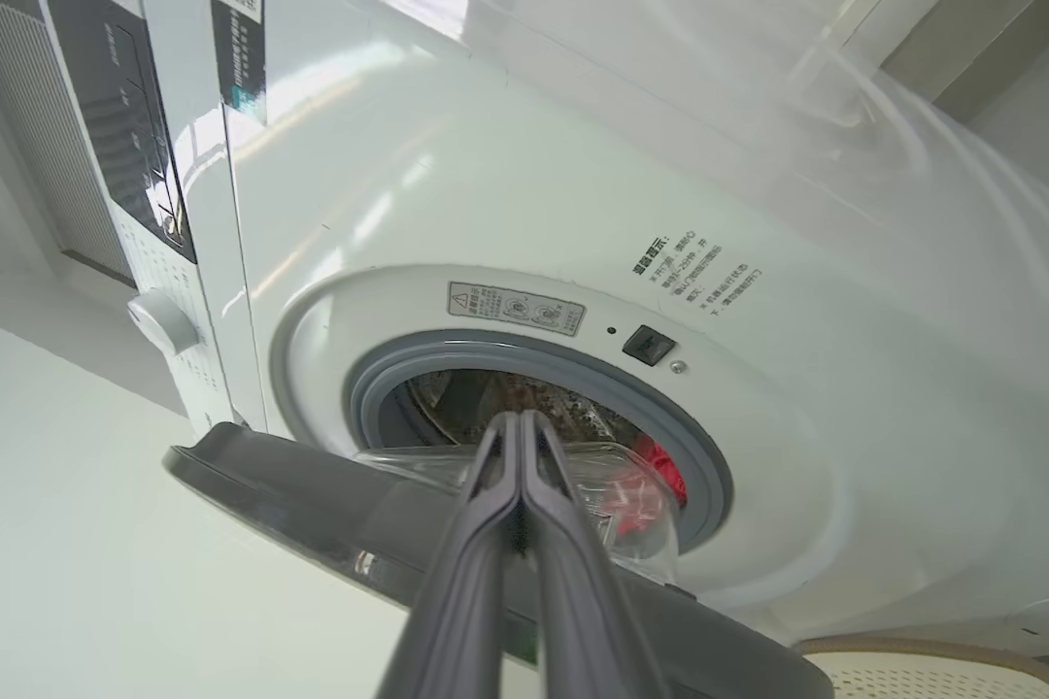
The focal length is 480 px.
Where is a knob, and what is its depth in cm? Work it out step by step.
Pixel: (162, 320)
Endpoints: (139, 295), (185, 349)
Size in pixels = √((185 − 139)² + (349 − 295)²) = 71 px
Actual size ≈ 5.1 cm
Depth = focal length × actual size ÷ size in pixels = 480 × 5.1 ÷ 71 = 34.5 cm
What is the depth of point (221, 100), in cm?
21.1
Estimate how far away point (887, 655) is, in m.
0.35
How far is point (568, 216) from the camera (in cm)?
19.4
